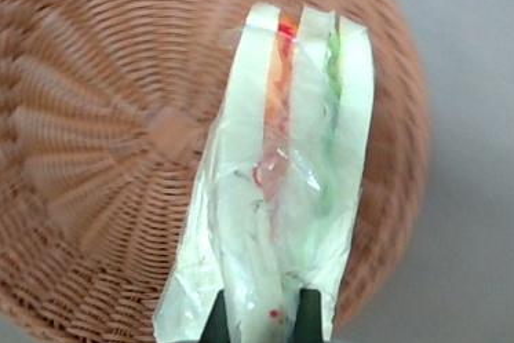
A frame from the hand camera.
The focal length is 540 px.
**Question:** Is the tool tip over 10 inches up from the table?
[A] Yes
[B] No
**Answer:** [B]

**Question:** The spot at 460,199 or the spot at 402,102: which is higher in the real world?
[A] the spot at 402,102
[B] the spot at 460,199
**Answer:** [A]

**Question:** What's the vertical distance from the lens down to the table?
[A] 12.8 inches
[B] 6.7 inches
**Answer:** [A]

